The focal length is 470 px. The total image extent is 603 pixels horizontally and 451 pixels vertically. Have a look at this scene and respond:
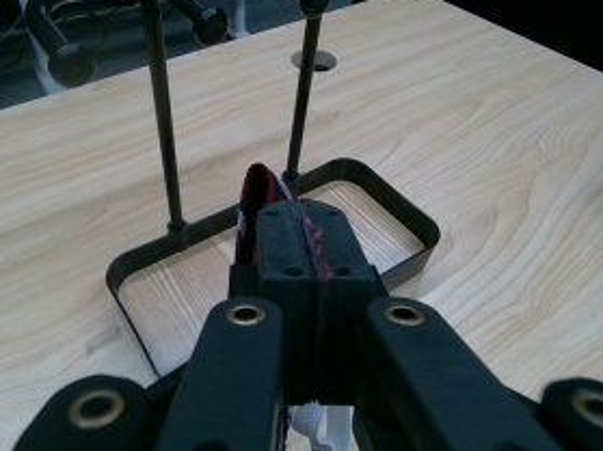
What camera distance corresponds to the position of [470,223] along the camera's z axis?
0.363 meters

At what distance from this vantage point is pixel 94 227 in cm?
32.4

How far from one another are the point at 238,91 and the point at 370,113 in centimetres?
12.9

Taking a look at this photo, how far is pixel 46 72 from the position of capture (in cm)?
145.7

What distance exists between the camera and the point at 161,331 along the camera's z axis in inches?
10.50

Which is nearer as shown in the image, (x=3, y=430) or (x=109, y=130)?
(x=3, y=430)

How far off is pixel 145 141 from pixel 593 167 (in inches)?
15.03

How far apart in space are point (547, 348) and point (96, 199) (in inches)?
12.57

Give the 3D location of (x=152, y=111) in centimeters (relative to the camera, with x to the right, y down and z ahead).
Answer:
(-13.9, -10.7, 42.2)

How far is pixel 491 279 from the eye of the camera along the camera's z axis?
1.083 ft

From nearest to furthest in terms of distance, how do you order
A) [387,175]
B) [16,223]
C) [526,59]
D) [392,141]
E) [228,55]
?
[16,223], [387,175], [392,141], [228,55], [526,59]

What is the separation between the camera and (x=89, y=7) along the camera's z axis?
1810mm

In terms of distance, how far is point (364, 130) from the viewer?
0.430 m

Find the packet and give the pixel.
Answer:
[258,199]

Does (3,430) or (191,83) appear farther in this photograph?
(191,83)

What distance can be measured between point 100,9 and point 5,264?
6.221 feet

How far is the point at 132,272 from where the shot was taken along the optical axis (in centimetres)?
28.8

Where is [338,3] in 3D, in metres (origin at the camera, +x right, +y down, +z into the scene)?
(0.164, -1.014, 2.136)
